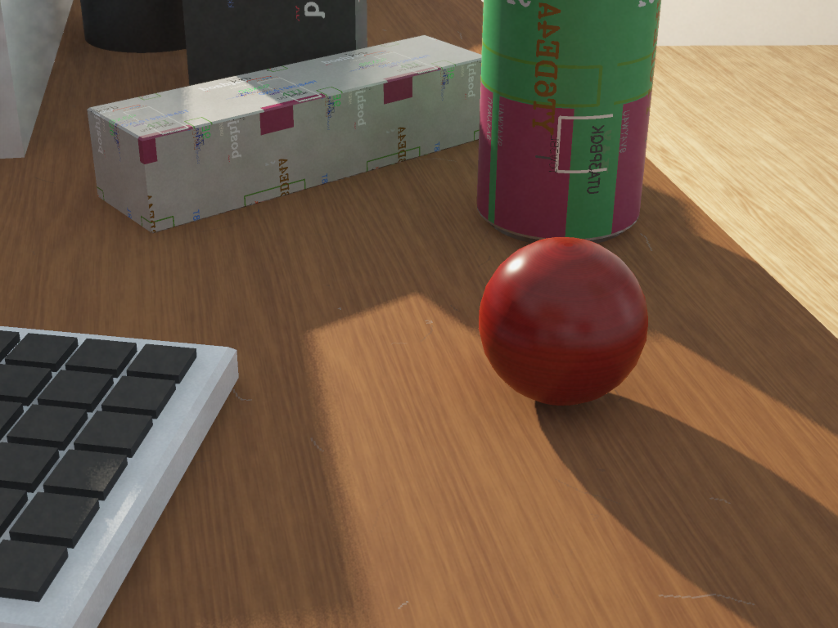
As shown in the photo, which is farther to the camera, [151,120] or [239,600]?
[151,120]

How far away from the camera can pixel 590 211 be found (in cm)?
46.6

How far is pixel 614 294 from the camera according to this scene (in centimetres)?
34.9

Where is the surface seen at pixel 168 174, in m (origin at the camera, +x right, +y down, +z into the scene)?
(-0.098, -0.054, 0.478)

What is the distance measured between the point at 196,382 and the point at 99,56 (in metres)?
0.392

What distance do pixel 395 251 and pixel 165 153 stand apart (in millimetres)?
97

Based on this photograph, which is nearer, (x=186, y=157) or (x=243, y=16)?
(x=186, y=157)

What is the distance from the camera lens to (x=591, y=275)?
349 millimetres

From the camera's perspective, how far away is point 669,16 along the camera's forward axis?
354.8 centimetres

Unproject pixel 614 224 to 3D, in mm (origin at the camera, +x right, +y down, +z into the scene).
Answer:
(76, -35, 474)

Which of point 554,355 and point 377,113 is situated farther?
point 377,113

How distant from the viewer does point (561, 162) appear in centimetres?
45.6

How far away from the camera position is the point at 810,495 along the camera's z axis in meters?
0.337

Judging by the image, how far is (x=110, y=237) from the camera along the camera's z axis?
481 mm

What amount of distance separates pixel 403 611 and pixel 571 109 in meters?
0.219

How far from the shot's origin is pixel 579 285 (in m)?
0.347

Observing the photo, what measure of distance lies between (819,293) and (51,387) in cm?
202.8

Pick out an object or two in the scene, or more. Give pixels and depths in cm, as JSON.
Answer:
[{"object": "ball", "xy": [563, 320], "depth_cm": 34.5}]
